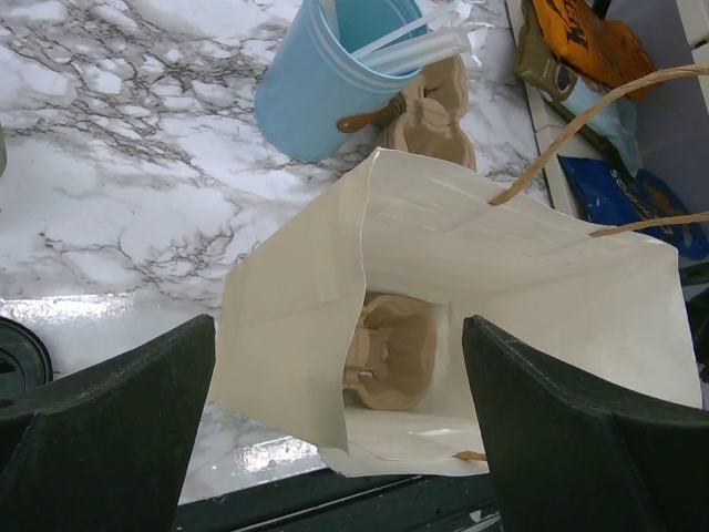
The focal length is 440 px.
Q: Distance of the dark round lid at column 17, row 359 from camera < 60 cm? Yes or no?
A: yes
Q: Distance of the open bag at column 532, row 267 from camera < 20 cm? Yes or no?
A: no
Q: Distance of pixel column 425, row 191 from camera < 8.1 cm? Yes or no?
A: no
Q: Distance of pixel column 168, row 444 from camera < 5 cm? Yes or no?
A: no
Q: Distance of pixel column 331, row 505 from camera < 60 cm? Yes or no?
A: yes
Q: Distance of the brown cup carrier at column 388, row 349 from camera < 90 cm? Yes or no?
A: yes
